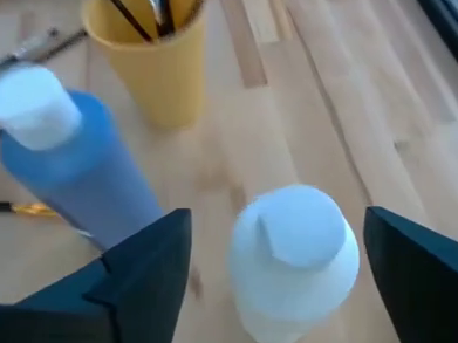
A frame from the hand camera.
With two side-by-side cameras at this spot, which would have the bigger pixel offset between views: the tan cup near (157,66) or the purple paint bottle near (67,158)?
=> the purple paint bottle
If a cloth is pulled across the picture starting from the left edge, which gets covered first: the purple paint bottle near (67,158) or the tan cup near (157,66)?
=> the purple paint bottle
To get farther from the purple paint bottle near (67,158), which way should the gripper slide sideways in the camera's view, left or right?
=> right
Is the pixel column number of the white cap near (27,101) lower than that of the image's centre column?
=> yes
If a box is put right beside the tan cup near (157,66) on its right-hand side in the picture, is it horizontally closer to the white cap near (27,101) than the tan cup near (157,66) is?
=> no
